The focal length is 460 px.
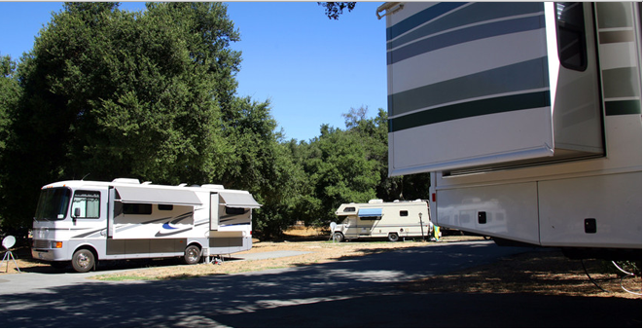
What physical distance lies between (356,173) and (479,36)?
1198 inches

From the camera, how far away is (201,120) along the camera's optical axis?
715 inches

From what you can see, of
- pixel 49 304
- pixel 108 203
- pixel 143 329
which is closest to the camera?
pixel 143 329

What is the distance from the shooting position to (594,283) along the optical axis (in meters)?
8.22

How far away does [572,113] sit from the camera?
4.14 m

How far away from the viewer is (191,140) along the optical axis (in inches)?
699

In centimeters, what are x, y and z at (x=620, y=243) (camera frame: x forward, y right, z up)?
(404, 262, -69)

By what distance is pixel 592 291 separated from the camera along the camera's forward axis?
821cm

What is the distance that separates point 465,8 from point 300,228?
146ft

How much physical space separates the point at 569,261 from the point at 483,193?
9.09m

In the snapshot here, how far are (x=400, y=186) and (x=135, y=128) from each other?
88.4 ft

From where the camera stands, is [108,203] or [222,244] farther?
[222,244]

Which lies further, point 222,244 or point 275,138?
point 275,138

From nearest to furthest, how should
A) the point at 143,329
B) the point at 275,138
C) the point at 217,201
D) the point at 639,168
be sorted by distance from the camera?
the point at 639,168 < the point at 143,329 < the point at 217,201 < the point at 275,138

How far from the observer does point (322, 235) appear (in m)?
39.3

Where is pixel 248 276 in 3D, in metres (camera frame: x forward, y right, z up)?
(12.56, -1.99, -3.05)

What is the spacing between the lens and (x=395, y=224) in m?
29.0

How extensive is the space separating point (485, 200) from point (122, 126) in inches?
554

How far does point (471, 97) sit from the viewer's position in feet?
15.6

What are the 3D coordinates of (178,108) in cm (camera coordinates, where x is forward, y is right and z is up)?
(1733, -537, 212)

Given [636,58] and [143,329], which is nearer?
[636,58]

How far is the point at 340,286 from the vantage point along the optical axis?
34.2ft

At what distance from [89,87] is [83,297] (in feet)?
33.8
